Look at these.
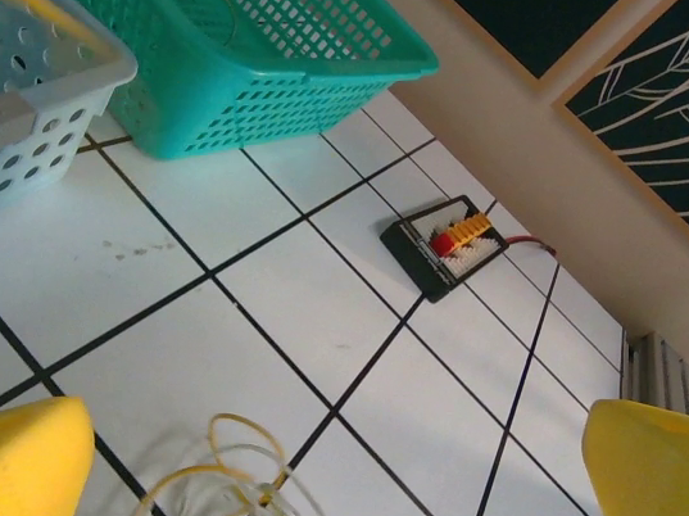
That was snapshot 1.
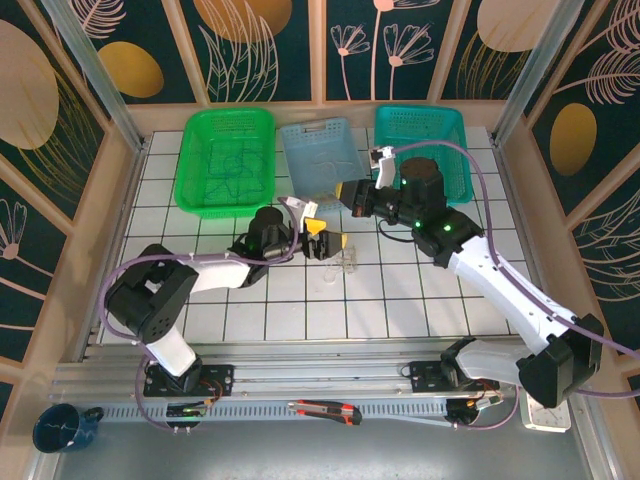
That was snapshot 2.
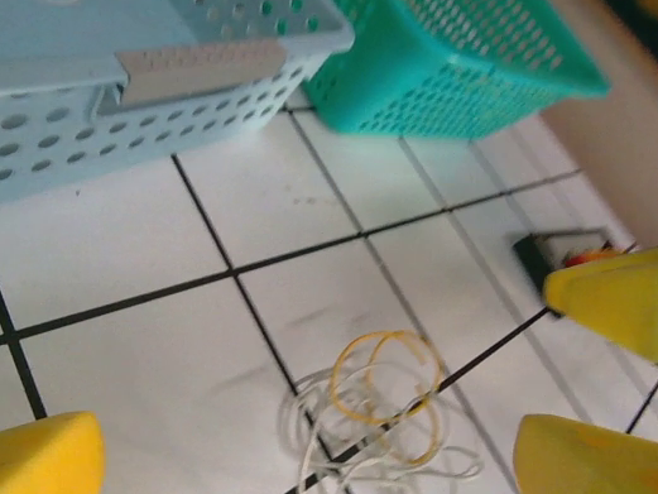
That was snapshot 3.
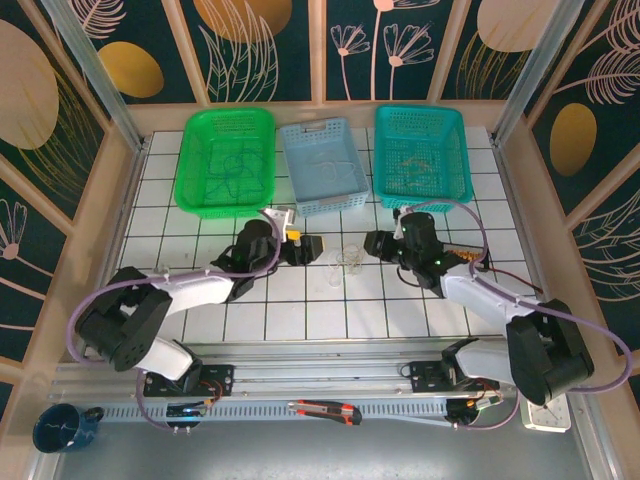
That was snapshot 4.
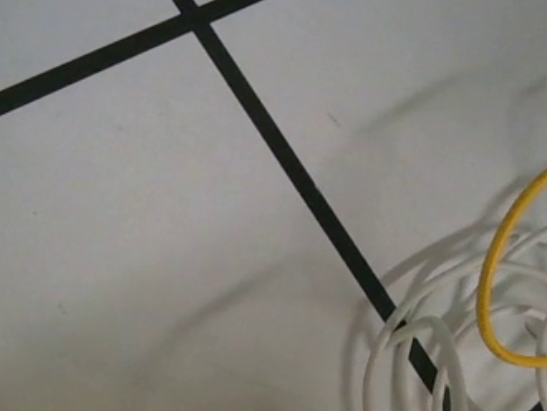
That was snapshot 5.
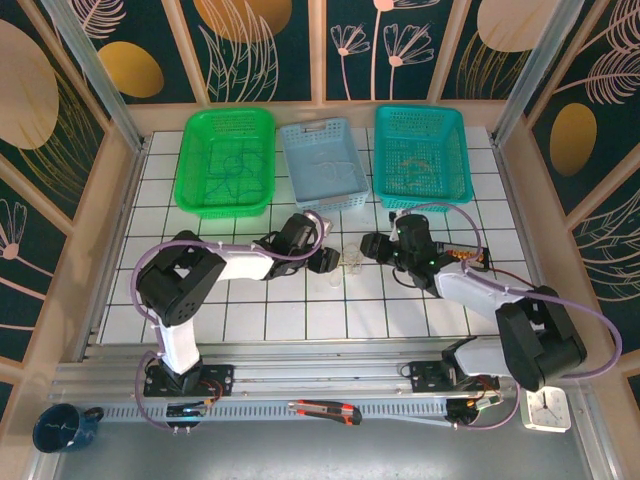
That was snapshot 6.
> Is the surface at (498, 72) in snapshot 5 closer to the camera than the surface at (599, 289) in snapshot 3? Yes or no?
Yes
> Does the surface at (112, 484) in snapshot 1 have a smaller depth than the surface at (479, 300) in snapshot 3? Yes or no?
Yes
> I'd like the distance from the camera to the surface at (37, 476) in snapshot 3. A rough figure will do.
7 cm
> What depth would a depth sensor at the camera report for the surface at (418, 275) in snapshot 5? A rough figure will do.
13 cm
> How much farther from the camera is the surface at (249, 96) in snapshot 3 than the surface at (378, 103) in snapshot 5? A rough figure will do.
12 cm
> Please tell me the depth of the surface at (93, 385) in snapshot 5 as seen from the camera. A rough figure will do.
10 cm
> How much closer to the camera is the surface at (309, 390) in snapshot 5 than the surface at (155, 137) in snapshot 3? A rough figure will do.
12 cm
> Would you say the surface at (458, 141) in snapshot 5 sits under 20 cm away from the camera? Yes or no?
Yes
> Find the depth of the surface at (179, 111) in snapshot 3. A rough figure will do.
22 cm
